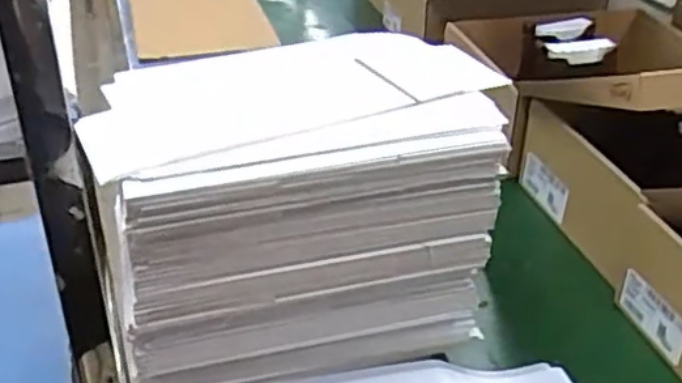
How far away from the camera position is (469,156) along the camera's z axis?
24.45 inches

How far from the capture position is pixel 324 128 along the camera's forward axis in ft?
2.077

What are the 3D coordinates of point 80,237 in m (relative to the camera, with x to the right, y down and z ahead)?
(-0.222, 0.039, 0.666)

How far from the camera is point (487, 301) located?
33.63 inches

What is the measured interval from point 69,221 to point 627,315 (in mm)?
574

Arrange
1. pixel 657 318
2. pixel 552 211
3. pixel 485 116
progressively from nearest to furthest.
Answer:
pixel 485 116 < pixel 657 318 < pixel 552 211

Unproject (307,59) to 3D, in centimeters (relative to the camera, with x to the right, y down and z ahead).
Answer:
(-3.2, -12.5, 74.4)

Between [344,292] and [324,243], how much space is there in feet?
0.179

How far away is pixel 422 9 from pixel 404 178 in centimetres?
91.7

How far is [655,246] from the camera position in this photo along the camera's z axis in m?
1.030

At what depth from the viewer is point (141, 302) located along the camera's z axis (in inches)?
23.76

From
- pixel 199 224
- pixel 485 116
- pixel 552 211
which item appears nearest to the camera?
pixel 199 224

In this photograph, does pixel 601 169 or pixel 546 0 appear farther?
pixel 546 0

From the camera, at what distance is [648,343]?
79.9cm

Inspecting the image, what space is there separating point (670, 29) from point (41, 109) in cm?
103.0

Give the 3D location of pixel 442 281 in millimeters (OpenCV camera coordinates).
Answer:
(88, 78, 674)

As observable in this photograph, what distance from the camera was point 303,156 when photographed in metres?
0.601

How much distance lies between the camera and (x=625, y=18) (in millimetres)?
1272

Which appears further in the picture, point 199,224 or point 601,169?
point 601,169

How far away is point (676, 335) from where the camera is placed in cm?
77.2

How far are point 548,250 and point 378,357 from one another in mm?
332

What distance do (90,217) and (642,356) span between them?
55.9 centimetres

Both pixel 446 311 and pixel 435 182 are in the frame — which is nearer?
pixel 435 182
